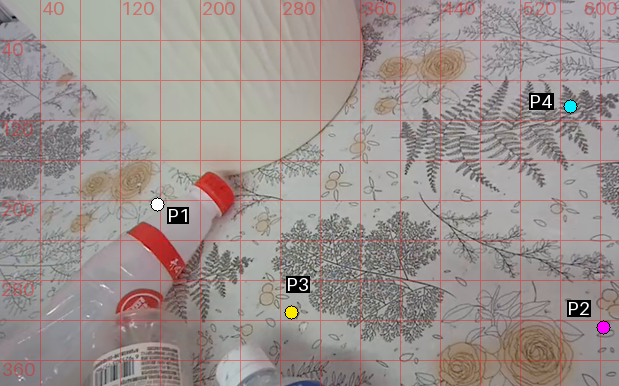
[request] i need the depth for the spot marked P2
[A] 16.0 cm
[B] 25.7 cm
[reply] [B] 25.7 cm
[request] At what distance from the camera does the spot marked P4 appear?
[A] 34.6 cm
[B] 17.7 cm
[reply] [A] 34.6 cm
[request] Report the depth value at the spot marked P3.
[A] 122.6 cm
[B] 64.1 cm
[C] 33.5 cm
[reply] [C] 33.5 cm
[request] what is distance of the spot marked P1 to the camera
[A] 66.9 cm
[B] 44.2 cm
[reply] [B] 44.2 cm
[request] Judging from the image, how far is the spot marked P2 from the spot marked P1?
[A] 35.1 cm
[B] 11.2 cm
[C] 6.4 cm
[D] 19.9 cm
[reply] [A] 35.1 cm
